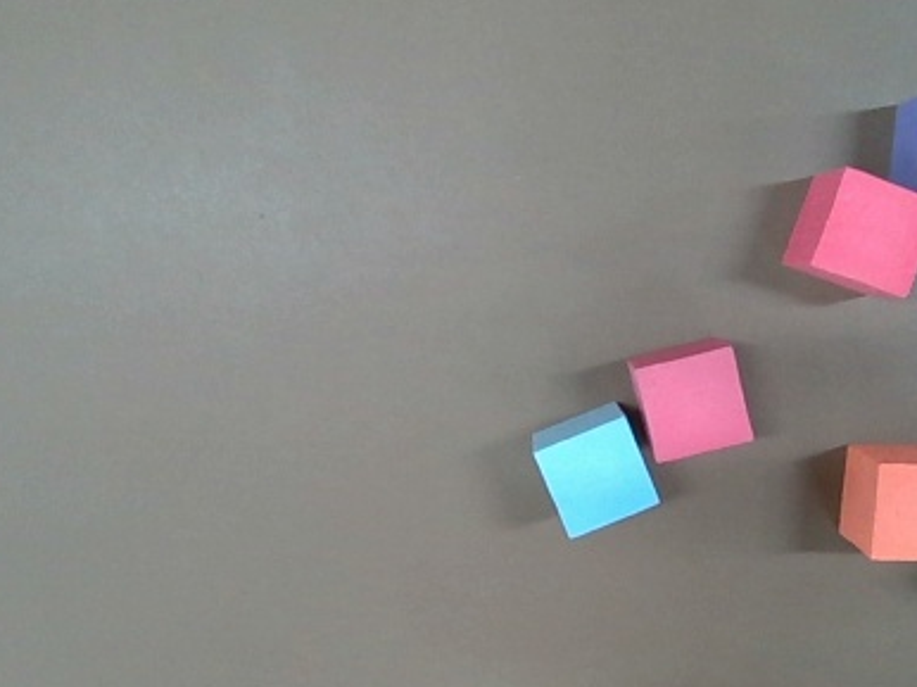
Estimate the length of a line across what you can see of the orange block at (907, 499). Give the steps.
Real size ≈ 7.2 cm
Endpoints: (902, 560), (913, 446)
Size in the image = sqrt((913 - 902)^2 + (560 - 446)^2) = 115 px
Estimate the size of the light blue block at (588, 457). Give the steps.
Real size ≈ 6.7 cm
Endpoints: (574, 420), (614, 521)
Size in the image = sqrt((614 - 574)^2 + (521 - 420)^2) = 109 px
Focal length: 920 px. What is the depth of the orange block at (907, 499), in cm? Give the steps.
Distance from the camera = focal length * real size / size in the image = 920 * 7.2 / 115 = 57.6 cm
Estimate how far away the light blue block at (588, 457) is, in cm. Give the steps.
Distance from the camera = focal length * real size / size in the image = 920 * 6.7 / 109 = 56.6 cm
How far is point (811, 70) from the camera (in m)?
0.579
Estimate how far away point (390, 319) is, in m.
0.607
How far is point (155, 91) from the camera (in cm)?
58.5
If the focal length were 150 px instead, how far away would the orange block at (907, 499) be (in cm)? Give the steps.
Distance from the camera = focal length * real size / size in the image = 150 * 7.2 / 115 = 9.4 cm
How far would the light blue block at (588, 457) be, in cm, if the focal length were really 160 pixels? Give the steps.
Distance from the camera = focal length * real size / size in the image = 160 * 6.7 / 109 = 9.8 cm
